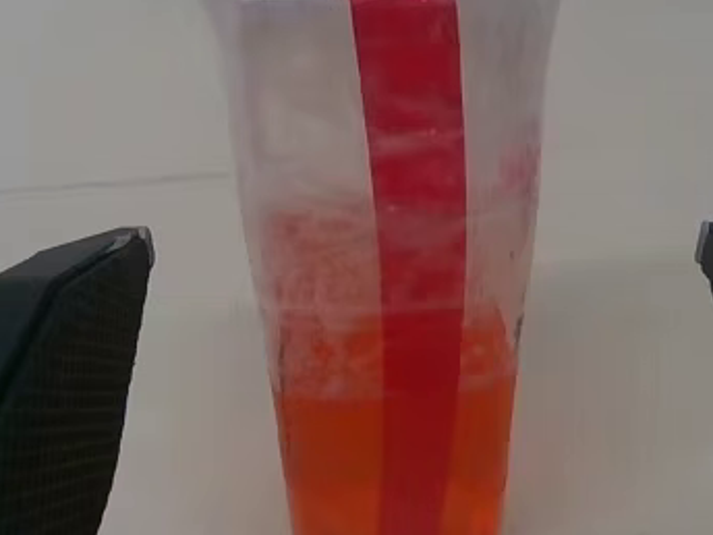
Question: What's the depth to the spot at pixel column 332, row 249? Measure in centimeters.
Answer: Maybe 11.7 centimeters.

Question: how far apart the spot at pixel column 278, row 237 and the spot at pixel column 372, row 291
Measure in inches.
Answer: Close to 0.6 inches.

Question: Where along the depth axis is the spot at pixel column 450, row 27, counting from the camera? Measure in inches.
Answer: It's roughly 3.9 inches from the lens.

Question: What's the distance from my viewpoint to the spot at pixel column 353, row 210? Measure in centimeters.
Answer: Close to 11.3 centimeters.

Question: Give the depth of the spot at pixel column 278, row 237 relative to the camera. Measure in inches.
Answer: Close to 4.6 inches.

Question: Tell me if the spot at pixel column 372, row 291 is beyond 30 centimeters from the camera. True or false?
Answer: false

